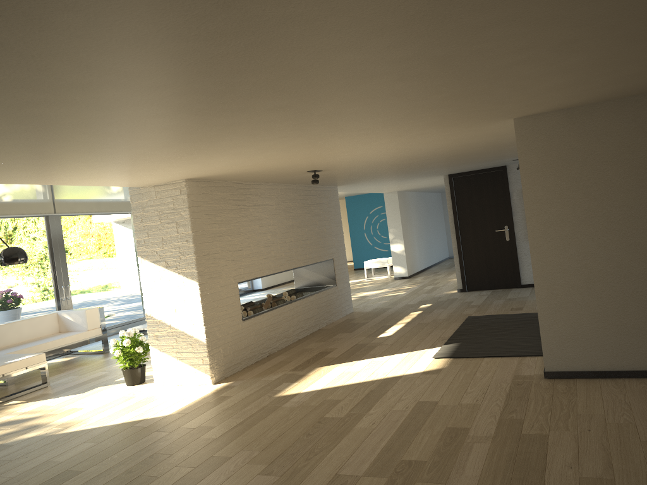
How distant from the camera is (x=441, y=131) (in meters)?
4.35

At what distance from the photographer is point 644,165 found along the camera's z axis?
3.83 meters

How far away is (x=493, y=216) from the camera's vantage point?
29.5 feet

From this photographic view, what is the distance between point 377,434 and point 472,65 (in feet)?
7.42

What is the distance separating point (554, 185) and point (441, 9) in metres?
2.67

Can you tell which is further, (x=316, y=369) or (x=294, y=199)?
(x=294, y=199)

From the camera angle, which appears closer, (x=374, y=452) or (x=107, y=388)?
(x=374, y=452)

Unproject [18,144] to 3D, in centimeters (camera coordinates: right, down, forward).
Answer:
(-158, -47, 291)

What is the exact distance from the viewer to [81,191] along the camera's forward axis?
9.19m

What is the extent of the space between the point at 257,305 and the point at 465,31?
5118 millimetres

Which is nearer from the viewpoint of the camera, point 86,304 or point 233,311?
point 233,311

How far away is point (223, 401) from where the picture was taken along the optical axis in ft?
15.3

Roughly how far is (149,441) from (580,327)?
125 inches

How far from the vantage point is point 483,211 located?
9.04 m

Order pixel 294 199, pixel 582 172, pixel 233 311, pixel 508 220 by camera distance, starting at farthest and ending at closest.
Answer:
1. pixel 508 220
2. pixel 294 199
3. pixel 233 311
4. pixel 582 172

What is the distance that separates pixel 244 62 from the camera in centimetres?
204

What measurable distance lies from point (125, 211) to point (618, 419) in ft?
28.5

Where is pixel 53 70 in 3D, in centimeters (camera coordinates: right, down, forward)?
(-90, -55, 186)

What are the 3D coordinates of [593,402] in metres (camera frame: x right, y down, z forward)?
(1.72, 1.07, 3.57)

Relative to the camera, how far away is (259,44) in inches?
73.5

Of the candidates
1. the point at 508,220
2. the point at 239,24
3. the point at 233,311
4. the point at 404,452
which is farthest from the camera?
the point at 508,220

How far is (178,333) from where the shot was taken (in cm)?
538

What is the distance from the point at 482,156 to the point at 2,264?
5.60m
